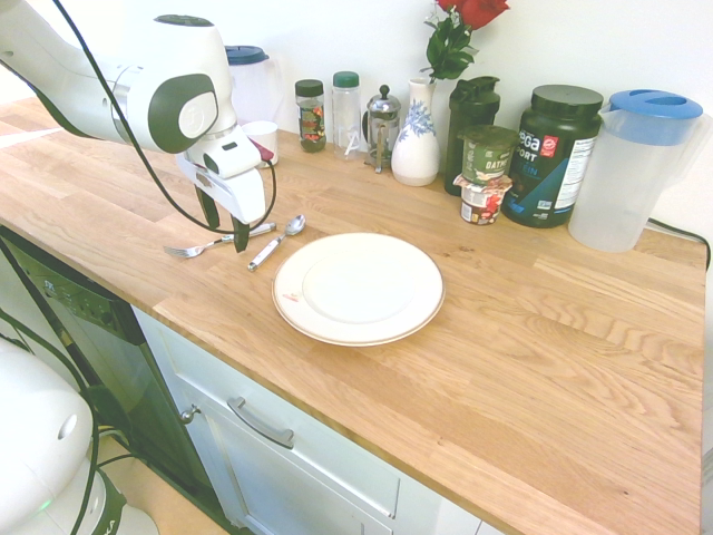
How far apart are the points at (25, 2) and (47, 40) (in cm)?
14.5
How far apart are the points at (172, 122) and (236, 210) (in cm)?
17.5
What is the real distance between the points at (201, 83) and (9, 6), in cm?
20.4
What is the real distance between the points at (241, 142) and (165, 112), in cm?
14.4
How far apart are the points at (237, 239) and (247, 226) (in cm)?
2.6
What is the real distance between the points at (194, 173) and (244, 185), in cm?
13.4
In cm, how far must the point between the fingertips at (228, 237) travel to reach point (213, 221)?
4.3
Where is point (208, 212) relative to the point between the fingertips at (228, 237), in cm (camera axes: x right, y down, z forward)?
-3.2, -4.3, -1.0
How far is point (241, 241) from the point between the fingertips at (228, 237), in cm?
6.1
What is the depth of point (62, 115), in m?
0.500
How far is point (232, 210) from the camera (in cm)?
64.8
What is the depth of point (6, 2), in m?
0.310
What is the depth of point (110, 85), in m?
0.476
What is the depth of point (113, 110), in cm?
48.0
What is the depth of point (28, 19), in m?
0.417
